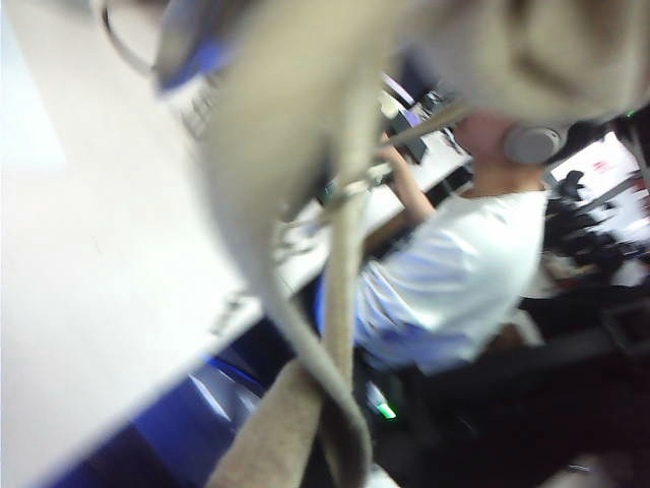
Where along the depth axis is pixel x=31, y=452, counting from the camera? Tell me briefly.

The camera sees pixel x=31, y=452 at a depth of 13.1in.

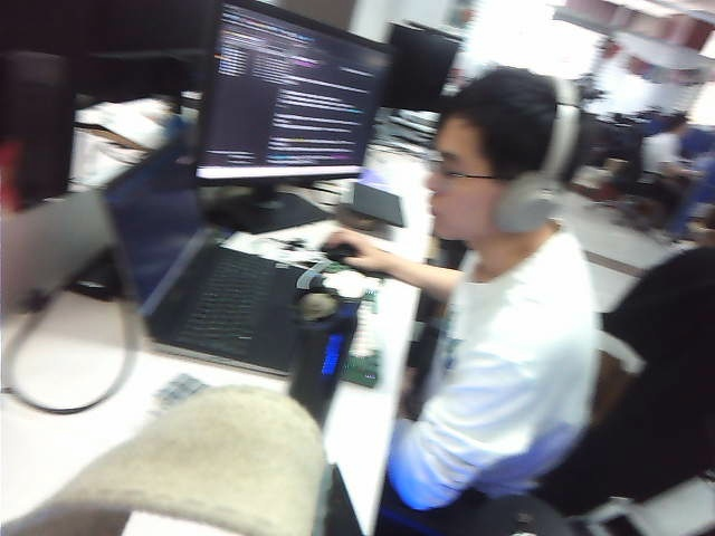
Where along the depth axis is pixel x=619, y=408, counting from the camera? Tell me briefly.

The camera sees pixel x=619, y=408 at a depth of 36.3in.

